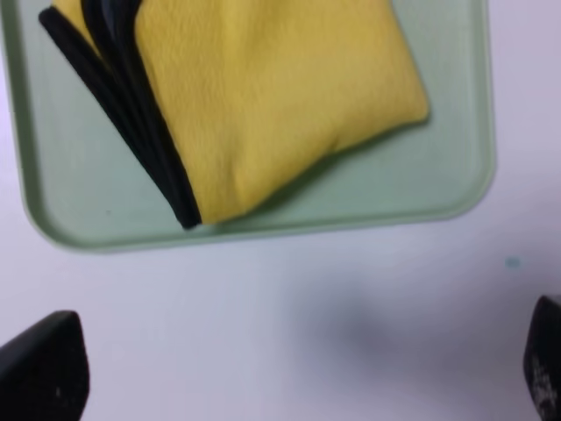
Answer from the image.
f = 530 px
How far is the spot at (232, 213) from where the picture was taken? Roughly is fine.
About 275 millimeters.
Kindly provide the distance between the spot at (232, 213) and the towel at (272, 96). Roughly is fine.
About 63 millimeters.
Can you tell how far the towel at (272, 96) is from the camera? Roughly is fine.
About 268 millimeters.
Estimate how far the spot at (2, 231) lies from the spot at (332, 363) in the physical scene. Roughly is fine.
About 209 millimeters.
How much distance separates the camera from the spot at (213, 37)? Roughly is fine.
About 265 millimeters.
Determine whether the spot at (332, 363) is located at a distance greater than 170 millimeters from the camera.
Yes.
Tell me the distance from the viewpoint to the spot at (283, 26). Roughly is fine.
About 270 millimeters.
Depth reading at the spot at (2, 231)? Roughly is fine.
About 307 millimeters.
